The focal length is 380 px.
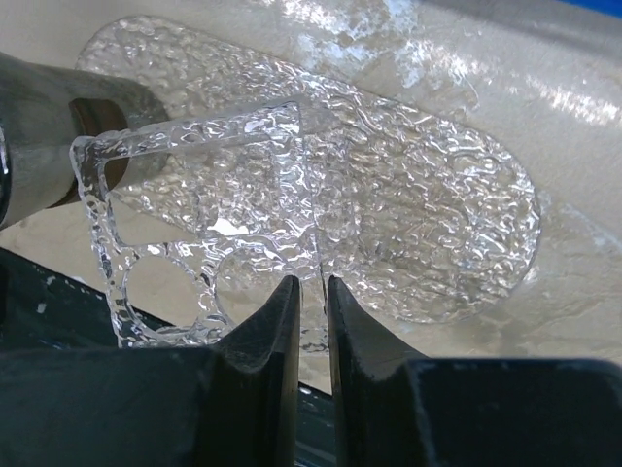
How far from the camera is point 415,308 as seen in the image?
23.1cm

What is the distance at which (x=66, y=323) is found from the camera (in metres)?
0.299

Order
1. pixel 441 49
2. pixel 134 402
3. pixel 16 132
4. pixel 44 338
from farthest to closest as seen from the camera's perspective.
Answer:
pixel 44 338 > pixel 441 49 > pixel 16 132 > pixel 134 402

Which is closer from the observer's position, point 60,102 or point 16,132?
point 16,132

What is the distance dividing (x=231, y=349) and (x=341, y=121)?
16.0 cm

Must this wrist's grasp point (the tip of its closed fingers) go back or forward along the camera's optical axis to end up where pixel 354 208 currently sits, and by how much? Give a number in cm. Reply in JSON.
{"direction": "forward", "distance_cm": 7.2}

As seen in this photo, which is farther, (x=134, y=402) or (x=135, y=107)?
(x=135, y=107)

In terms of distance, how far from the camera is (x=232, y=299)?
26.0 cm

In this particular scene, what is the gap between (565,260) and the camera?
204 millimetres

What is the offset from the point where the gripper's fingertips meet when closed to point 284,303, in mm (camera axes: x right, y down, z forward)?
(-9, 1, -38)

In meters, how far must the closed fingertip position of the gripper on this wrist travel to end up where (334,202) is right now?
0.084

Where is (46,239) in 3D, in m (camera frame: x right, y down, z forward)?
(-0.205, 0.000, 0.284)

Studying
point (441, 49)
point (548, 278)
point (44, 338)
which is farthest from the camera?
point (44, 338)

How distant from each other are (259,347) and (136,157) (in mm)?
165

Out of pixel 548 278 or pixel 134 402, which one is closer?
pixel 134 402

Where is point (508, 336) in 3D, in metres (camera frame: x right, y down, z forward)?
(0.112, 0.057, 0.223)

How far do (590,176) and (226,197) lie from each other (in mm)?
186

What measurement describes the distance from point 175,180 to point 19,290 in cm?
17.7

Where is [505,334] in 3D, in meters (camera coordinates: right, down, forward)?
(0.110, 0.056, 0.223)

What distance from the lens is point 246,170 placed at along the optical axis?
199mm

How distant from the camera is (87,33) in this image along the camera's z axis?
229 millimetres

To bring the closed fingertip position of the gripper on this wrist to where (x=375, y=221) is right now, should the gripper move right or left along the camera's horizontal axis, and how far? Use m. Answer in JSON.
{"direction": "right", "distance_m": 0.034}

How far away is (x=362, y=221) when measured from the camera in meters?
0.223

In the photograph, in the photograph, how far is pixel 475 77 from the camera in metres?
0.188

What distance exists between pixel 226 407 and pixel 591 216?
0.215m

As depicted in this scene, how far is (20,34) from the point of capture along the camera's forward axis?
0.239m

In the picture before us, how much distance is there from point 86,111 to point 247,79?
0.277 feet
